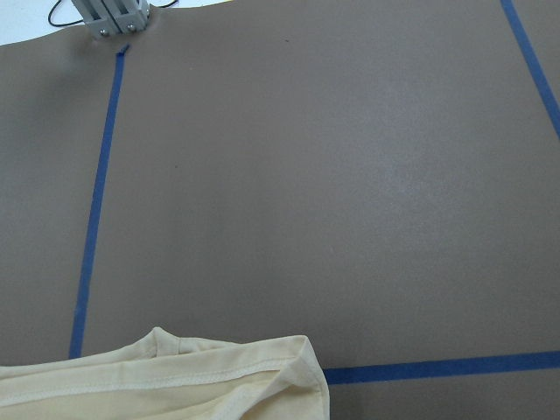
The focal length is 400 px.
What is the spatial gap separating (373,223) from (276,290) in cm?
9.1

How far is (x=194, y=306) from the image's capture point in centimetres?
30.9

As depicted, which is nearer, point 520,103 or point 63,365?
point 63,365

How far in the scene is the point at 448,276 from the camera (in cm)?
28.7

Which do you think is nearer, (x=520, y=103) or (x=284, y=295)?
(x=284, y=295)

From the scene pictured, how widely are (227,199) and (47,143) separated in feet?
0.686

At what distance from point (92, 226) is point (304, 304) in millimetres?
201

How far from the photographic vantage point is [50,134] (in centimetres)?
41.5

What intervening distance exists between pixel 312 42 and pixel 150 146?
0.192 metres

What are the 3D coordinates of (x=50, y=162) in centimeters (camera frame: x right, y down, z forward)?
(-22.7, -4.6, 39.8)

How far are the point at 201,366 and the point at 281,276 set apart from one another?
0.278ft

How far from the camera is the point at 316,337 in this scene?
0.934ft

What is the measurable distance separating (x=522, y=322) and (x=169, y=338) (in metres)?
0.245

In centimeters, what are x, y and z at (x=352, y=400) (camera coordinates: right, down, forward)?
(4.6, 12.5, 26.4)

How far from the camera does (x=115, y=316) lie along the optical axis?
316 millimetres

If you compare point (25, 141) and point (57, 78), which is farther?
point (57, 78)

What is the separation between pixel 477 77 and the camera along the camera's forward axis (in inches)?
14.08

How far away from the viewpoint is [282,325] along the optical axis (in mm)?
292

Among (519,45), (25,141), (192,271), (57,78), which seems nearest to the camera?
(192,271)

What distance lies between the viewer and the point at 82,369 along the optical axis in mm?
301

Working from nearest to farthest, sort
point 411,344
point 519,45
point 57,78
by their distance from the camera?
point 411,344 → point 519,45 → point 57,78

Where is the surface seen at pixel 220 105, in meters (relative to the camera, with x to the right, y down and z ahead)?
(-0.059, -0.100, 0.393)

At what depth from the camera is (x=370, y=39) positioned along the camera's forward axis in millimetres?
399
